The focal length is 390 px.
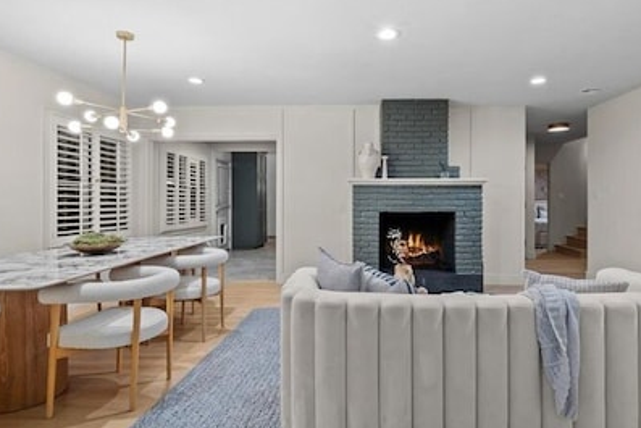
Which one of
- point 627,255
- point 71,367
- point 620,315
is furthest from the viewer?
point 627,255

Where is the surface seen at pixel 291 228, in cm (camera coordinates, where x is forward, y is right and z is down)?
(554, -34, 19)

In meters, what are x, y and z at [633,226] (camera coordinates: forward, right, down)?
(4.16, 3.75, 0.15)

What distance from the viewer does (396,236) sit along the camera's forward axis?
5093mm

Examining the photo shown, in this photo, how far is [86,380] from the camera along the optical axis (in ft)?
9.30

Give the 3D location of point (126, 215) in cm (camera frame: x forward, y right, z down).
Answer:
(572, -254, 1)

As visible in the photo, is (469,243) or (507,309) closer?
(507,309)

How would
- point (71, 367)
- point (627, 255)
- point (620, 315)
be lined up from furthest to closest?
point (627, 255) > point (71, 367) > point (620, 315)

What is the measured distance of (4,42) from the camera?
11.8 ft

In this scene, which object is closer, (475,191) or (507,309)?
(507,309)

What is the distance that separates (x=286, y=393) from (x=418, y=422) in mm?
635

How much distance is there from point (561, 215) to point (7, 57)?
940 centimetres

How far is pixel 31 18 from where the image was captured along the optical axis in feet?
10.1

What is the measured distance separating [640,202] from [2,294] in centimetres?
573

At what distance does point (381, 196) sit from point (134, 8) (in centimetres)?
312

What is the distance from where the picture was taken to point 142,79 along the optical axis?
4464 millimetres

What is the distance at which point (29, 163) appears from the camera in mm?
4170

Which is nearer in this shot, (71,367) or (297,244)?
(71,367)

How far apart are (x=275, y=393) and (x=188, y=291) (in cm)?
130

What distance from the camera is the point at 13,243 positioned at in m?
4.03

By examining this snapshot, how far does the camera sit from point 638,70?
345cm

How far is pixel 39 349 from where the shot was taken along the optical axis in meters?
2.57

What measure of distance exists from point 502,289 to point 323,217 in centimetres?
258
